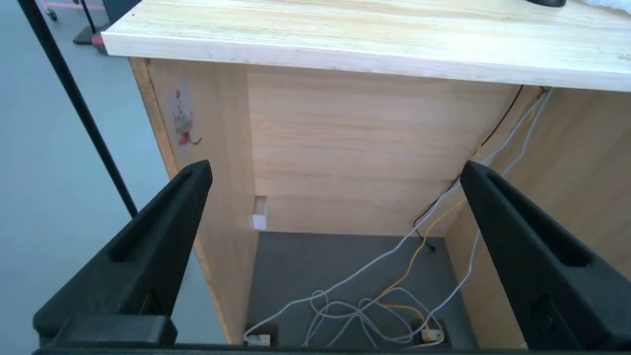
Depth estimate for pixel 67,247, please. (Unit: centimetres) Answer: 122.3
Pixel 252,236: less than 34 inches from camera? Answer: no
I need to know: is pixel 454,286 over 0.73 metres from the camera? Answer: yes
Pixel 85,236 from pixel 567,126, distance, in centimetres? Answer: 158.1
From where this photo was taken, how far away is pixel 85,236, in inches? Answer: 49.4
